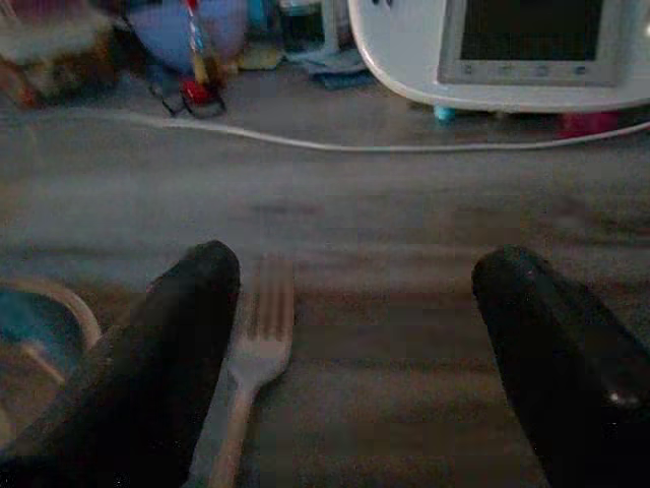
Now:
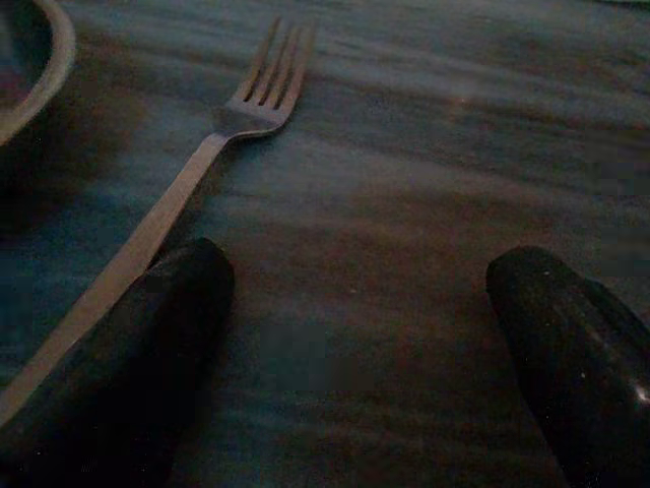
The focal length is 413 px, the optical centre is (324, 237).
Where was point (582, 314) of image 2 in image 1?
on the gripper
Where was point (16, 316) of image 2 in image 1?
out of view
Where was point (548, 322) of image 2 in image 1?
on the gripper
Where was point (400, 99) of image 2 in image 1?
[354, 304]
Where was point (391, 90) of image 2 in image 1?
[346, 297]
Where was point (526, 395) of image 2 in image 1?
on the gripper
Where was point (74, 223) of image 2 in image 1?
out of view
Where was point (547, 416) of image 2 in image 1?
on the gripper
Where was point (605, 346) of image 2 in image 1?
on the gripper
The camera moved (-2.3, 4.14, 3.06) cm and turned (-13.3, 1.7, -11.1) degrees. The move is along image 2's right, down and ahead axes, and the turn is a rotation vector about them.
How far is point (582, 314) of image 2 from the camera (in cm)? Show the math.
Same point in image 1: it moves with the camera, so can't triangulate
Depth ≈ 6.8 cm
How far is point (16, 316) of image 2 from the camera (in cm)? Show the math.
Same point in image 1: out of view, so can't triangulate
Depth ≈ 8.9 cm
